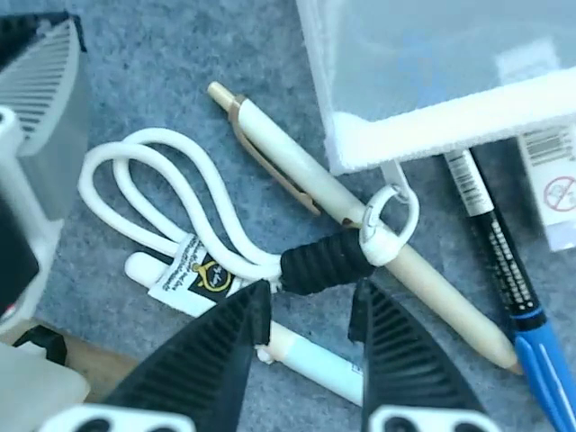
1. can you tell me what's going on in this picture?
a gripper with black fingers is over a grey-blue speckled surface holding a looped white cord with a black wrap, a beige pen, a blue and black marker and a clear plastic container, among other things.
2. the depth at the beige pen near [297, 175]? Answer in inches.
Looks like 5.8 inches.
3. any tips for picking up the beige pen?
grip it across the middle of the barrel
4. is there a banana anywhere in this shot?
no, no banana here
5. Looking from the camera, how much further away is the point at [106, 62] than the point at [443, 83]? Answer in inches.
1.0 inches.
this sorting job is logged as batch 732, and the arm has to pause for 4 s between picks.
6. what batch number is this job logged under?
it's logged as batch 732.
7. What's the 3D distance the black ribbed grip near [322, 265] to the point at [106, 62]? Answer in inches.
~4.5 inches
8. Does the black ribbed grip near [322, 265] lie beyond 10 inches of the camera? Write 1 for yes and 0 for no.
0
